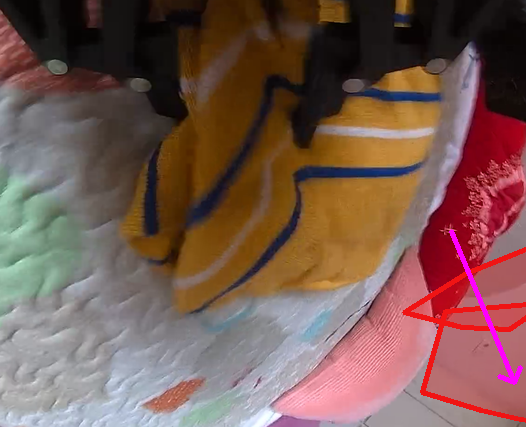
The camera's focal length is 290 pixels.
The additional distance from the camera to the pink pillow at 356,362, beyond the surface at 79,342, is 33.3 cm.
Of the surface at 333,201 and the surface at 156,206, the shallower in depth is the surface at 156,206.
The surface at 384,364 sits 45.5 cm from the camera.
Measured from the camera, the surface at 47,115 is 7.9 cm away.
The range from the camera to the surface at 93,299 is 12.3 cm.
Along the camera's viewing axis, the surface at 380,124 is 12.5 cm out.
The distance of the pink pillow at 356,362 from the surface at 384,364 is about 5.9 cm.
